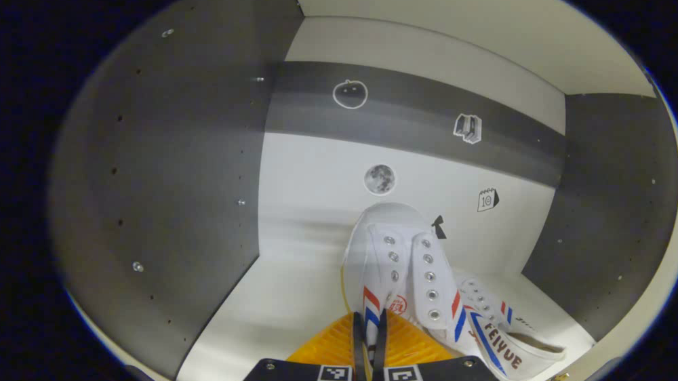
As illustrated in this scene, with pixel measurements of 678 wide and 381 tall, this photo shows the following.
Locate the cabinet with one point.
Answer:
(172, 181)

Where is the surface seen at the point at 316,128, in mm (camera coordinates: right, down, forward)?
(-49, -142, 422)

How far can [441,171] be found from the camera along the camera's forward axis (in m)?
0.433

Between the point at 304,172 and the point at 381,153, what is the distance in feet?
0.542

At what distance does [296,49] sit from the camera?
37.6 cm

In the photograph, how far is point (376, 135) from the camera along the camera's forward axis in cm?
42.1

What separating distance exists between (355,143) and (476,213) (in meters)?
0.349

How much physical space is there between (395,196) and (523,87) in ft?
1.643

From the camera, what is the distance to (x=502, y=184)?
0.430 meters

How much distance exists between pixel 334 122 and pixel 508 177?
44.8 cm

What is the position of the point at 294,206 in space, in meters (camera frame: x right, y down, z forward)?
(-0.098, 0.038, 0.466)

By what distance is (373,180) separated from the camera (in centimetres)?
44.6

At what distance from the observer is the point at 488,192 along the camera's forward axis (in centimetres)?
43.9

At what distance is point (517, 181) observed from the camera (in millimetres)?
422

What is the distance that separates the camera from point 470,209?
0.453 meters

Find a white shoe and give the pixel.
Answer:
(396, 262)
